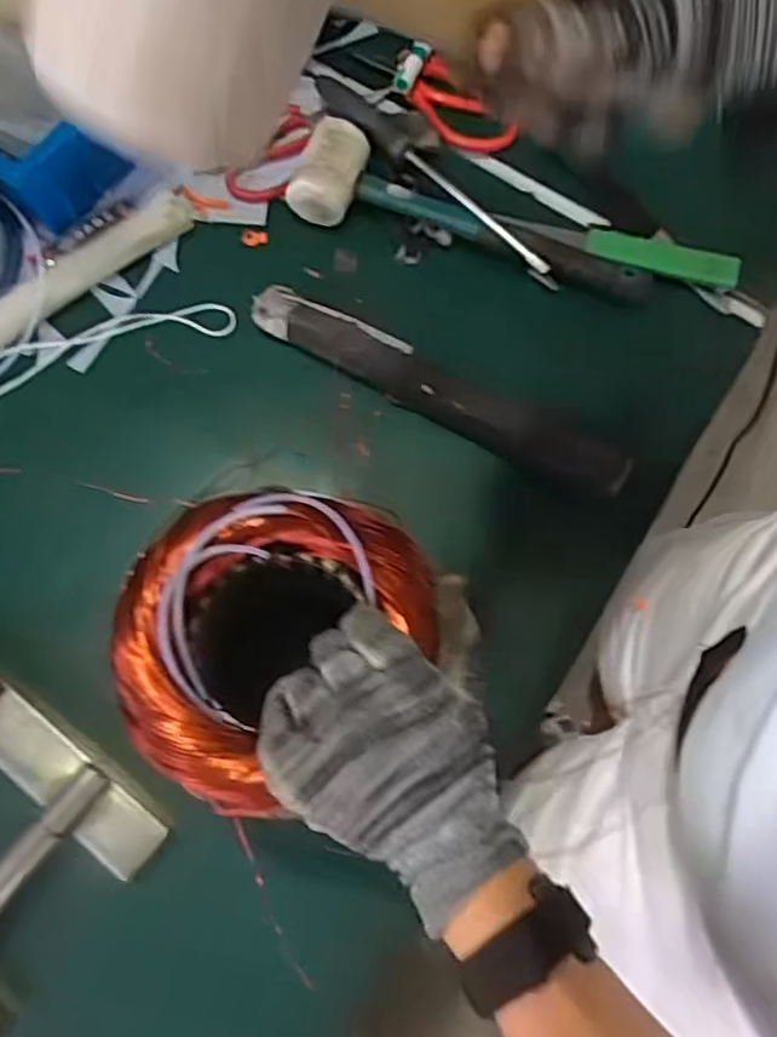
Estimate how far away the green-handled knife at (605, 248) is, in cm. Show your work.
Edges: (498, 215), (738, 281)
Real size across the view ≈ 19.3 cm
Size in pixels = √((738 - 498)² + (281 - 215)²) = 249 px
Focal length ≈ 770 px
Distance = focal length × real size / size in pixels = 770 × 19.3 / 249 = 59.7 cm
